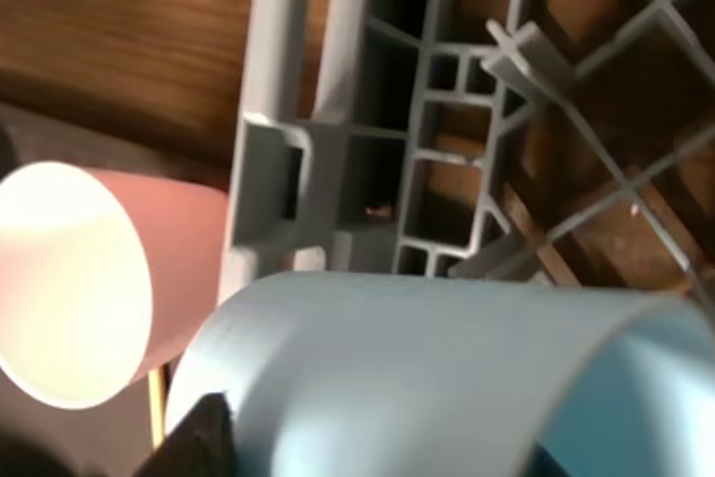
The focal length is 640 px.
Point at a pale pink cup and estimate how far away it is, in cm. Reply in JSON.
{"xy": [99, 240], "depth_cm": 23.6}
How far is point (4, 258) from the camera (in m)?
0.213
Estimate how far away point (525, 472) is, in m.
0.071
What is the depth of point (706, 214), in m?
0.196
